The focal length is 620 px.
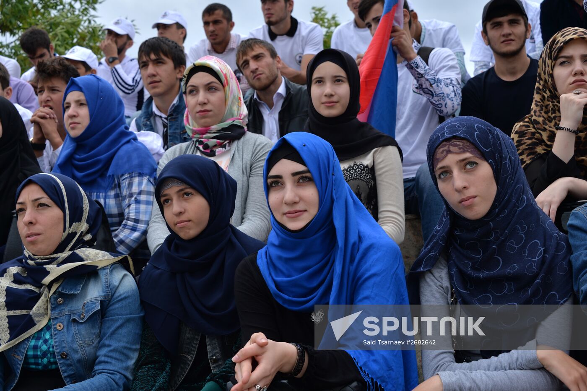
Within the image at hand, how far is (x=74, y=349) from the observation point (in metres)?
3.18

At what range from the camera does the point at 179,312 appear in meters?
3.25

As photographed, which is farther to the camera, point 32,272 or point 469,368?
point 32,272

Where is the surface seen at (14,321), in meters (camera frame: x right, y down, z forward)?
(-1.46, 0.66, 3.25)

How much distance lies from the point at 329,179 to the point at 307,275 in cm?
47

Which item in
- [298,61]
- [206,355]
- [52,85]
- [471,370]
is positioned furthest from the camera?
[298,61]

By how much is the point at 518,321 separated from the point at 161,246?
1.94 meters

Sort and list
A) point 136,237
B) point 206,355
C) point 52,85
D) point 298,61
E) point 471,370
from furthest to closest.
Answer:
point 298,61 > point 52,85 > point 136,237 > point 206,355 > point 471,370

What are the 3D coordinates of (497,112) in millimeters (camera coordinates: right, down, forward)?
(1624, -658, 4918)

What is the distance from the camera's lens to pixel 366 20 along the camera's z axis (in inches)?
213

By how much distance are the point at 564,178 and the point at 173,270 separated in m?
2.20

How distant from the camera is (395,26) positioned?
498 centimetres

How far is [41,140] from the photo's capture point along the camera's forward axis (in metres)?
5.40

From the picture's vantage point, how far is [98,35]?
13258 mm

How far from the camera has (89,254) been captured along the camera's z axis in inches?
134

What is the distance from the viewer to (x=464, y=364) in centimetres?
278

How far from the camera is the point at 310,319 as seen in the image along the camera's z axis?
296 cm

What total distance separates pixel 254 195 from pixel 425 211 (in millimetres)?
1155

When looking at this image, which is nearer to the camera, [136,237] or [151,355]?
[151,355]

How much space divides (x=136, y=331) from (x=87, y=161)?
5.55 ft

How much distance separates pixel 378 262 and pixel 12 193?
280 centimetres

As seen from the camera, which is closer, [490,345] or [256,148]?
[490,345]

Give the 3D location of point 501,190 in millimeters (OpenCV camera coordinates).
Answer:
(964, -24, 2873)
